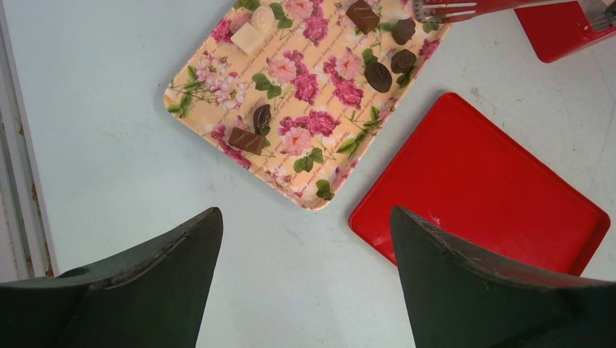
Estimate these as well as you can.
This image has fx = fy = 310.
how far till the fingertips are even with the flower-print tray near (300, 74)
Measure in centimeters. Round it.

23 centimetres

